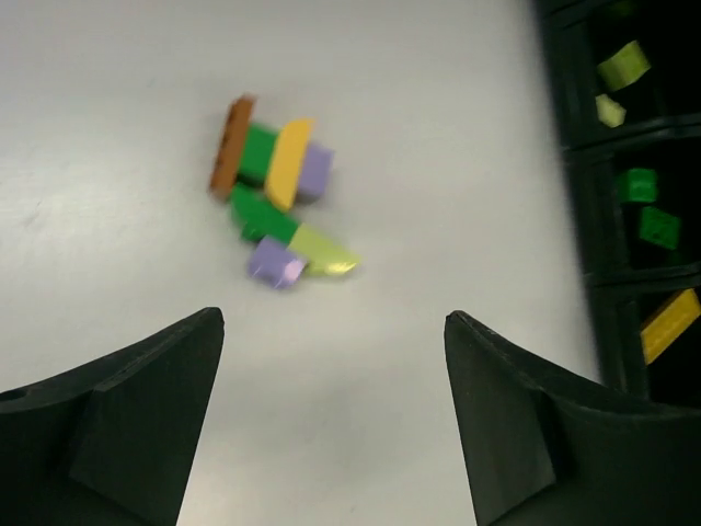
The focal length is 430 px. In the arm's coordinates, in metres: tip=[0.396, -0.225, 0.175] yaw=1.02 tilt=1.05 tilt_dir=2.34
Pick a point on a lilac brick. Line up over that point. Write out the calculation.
Lilac brick: pixel (274, 263)
Where the gripper would land: (251, 318)
Gap right in the image ≈ 0.008 m
Gap up in the image ≈ 0.033 m
Image right, in the arm's axes = (cos(yaw), sin(yaw)) = (cos(1.02), sin(1.02)) = (0.523, 0.852)
Image up, in the arm's axes = (-sin(yaw), cos(yaw)) = (-0.852, 0.523)
Move = gap right × image right + gap up × image up = 0.008 × (0.523, 0.852) + 0.033 × (-0.852, 0.523) = (-0.024, 0.024) m
Goal = tip + move = (0.396, -0.225) + (-0.024, 0.024) = (0.372, -0.201) m
Distance to move = √((-0.024)² + 0.024²) = 0.034 m
Lined up already (within 0.02 m)? 0.034 ≥ 0.02, so no
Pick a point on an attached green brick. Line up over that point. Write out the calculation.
Attached green brick: pixel (661, 227)
Where the gripper would land: (251, 318)
Gap right in the image ≈ 0.376 m
Gap up in the image ≈ 0.084 m
Image right, in the arm's axes = (cos(yaw), sin(yaw)) = (cos(1.02), sin(1.02)) = (0.523, 0.852)
Image up, in the arm's axes = (-sin(yaw), cos(yaw)) = (-0.852, 0.523)
Move = gap right × image right + gap up × image up = 0.376 × (0.523, 0.852) + 0.084 × (-0.852, 0.523) = (0.125, 0.364) m
Goal = tip + move = (0.396, -0.225) + (0.125, 0.364) = (0.521, 0.139) m
Distance to move = √(0.125² + 0.364²) = 0.385 m
Lined up already (within 0.02 m)? 0.385 ≥ 0.02, so no
